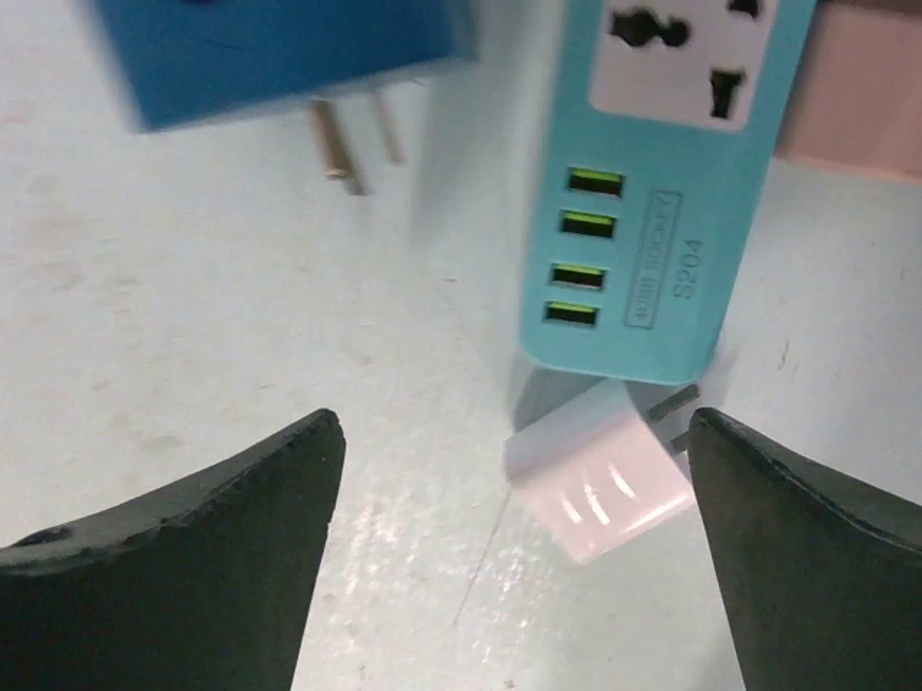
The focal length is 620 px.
Query: If the teal power strip were pushed sideways toward the image's middle, would it go left or right?
Options: right | left
Result: left
Query: Turned upside down by a half turn, would the image show the teal power strip in its left half?
Options: yes | no
Result: yes
